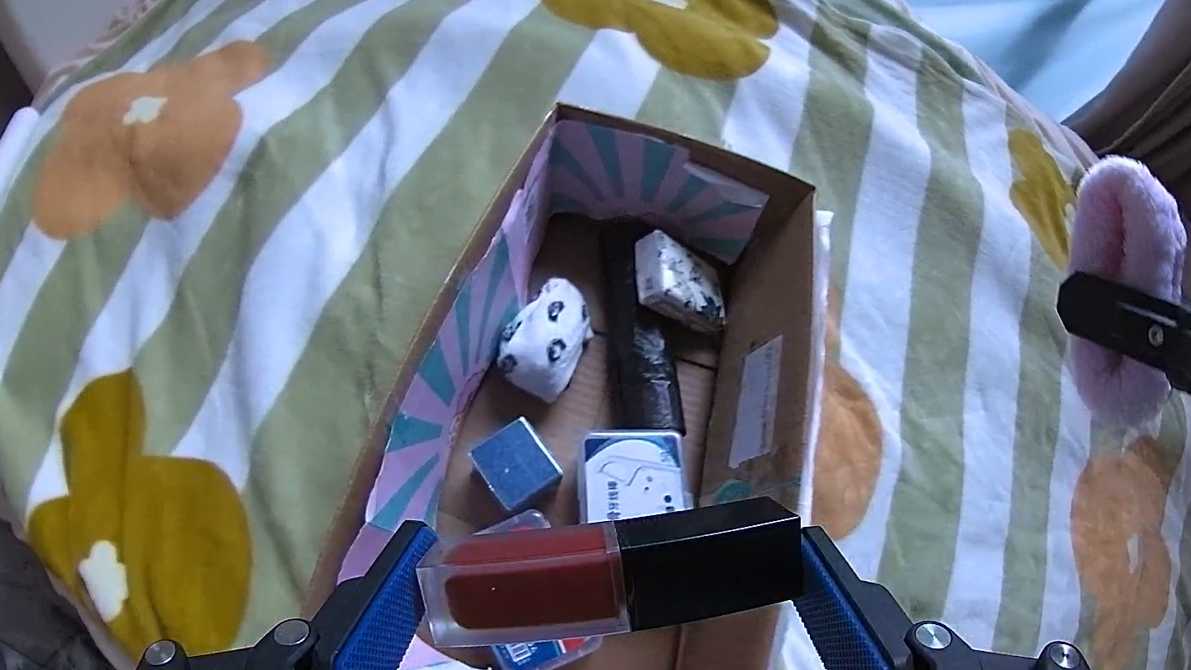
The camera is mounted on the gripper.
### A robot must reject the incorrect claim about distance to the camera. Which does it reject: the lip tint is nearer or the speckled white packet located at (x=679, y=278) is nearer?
The speckled white packet is nearer.

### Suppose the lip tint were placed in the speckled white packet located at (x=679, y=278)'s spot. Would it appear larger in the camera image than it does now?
No.

